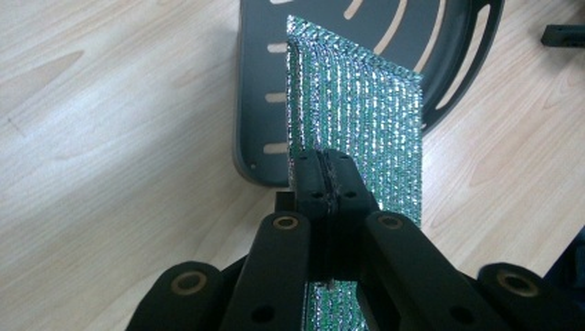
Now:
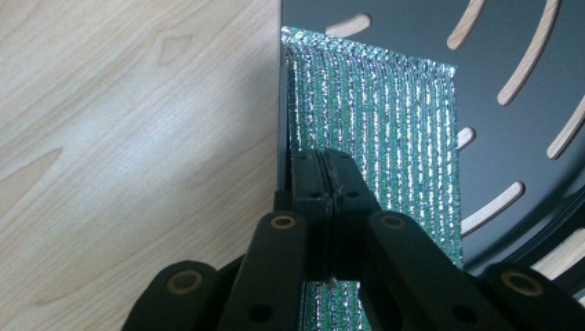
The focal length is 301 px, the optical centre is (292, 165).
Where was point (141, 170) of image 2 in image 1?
[141, 72]
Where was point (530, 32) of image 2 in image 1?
[392, 15]
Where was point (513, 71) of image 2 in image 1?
[383, 36]
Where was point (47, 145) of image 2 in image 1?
[72, 48]
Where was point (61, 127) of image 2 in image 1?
[83, 37]
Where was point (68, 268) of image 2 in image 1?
[82, 135]
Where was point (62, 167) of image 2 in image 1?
[82, 64]
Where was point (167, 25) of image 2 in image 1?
out of view
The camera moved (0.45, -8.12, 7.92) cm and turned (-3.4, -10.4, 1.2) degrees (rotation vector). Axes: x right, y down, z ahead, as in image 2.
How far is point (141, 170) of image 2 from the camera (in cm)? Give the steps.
Match in image 1: (141, 72)
Lens distortion: small
With the camera's turn undone = (141, 72) rotated by (3.4, 10.4, -1.2) degrees = (200, 62)
Disparity in y = 62 - 170 = -108 px
Pixels from centre = 62 - 165 = -103 px
Depth = (focal length · move down - pixels from centre · move ahead) / disparity = (301 · (-8.12) - (-103) · 7.92) / (-108) = (-2444.12 - (-815.76)) / (-108) = -1628.36 / (-108) = 15.1 cm
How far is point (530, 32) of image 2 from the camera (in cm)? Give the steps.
Match in image 1: (392, 15)
Lens distortion: small
With the camera's turn undone = (392, 15) rotated by (3.4, 10.4, -1.2) degrees = (458, -25)
Disparity in x = 458 - 530 = -72 px
Pixels from centre = 458 - 292 = 166 px
Depth = (focal length · move right - pixels from centre · move ahead) / disparity = (301 · 0.45 - 166 · 7.92) / (-72) = (135.45 - 1314.72) / (-72) = -1179.27 / (-72) = 16.4 cm
